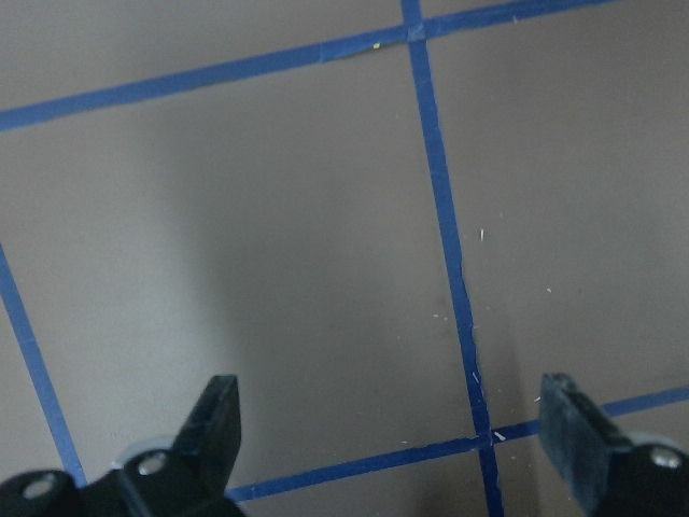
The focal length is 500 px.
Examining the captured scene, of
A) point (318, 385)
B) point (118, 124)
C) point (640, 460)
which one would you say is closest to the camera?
point (640, 460)

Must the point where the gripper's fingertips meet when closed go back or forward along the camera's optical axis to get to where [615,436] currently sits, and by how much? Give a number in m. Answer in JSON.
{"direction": "back", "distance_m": 0.052}

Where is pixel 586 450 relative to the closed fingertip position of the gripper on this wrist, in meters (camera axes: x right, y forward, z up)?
(0.041, -0.046, -0.005)

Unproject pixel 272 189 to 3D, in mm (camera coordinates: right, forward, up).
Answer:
(-43, 267, 36)

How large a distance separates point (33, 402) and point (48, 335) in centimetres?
4.1

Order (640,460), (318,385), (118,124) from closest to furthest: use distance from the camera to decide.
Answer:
(640,460) < (118,124) < (318,385)

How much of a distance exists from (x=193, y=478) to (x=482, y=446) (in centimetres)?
24.4

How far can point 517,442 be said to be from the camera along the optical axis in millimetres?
302

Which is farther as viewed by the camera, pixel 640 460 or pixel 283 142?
pixel 283 142

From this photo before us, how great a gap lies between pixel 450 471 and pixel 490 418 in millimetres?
41

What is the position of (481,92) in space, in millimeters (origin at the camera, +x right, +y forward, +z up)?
(68, 265, 87)

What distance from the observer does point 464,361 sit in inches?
11.45

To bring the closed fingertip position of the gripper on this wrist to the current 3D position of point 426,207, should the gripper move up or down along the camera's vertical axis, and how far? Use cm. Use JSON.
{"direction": "up", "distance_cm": 6.6}

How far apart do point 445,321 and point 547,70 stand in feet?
0.477

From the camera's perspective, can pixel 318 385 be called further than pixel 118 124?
Yes

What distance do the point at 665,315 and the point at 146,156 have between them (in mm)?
303

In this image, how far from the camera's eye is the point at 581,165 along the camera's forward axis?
27.4 centimetres

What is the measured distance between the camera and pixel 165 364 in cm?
28.1

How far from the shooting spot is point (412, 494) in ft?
0.997

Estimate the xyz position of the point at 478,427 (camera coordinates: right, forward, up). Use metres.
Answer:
(0.074, 0.299, -0.101)

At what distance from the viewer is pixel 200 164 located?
0.864ft

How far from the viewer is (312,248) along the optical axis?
27.4 centimetres

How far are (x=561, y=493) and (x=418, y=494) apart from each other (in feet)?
0.293

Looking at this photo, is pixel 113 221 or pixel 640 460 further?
pixel 113 221

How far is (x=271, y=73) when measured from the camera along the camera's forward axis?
0.845ft

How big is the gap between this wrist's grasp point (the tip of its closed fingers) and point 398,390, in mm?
139

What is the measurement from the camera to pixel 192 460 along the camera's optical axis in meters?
0.107
